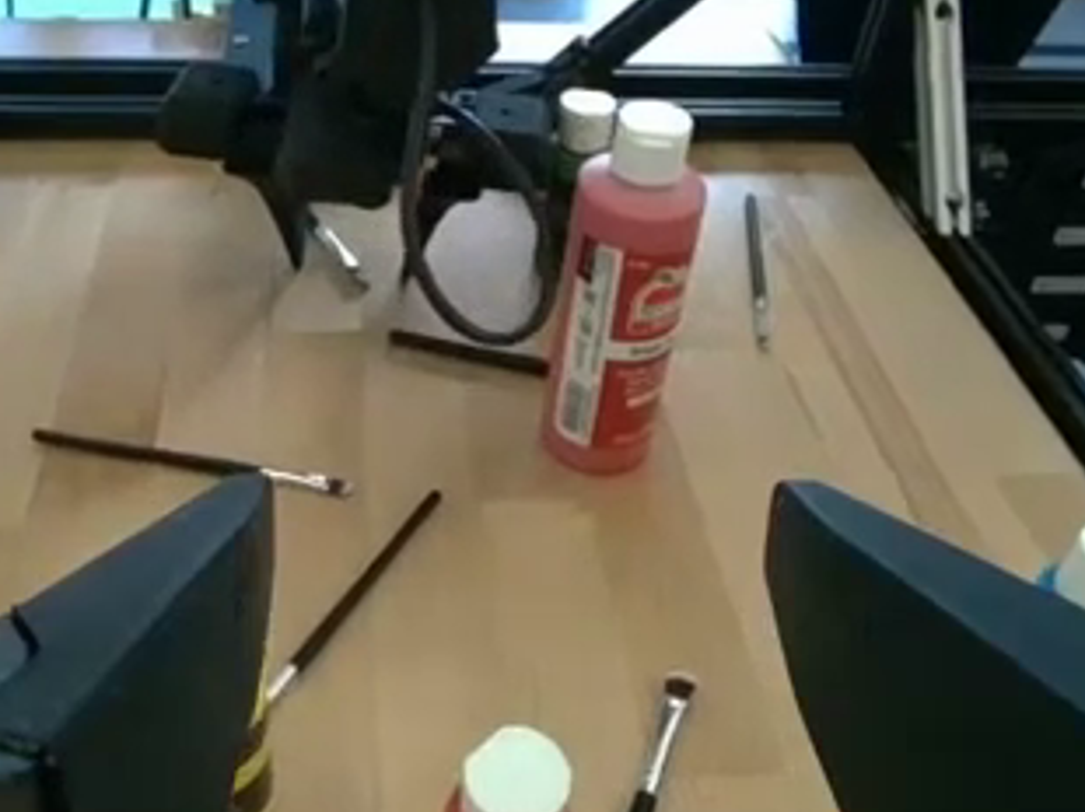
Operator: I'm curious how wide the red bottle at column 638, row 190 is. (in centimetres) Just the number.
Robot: 4.4
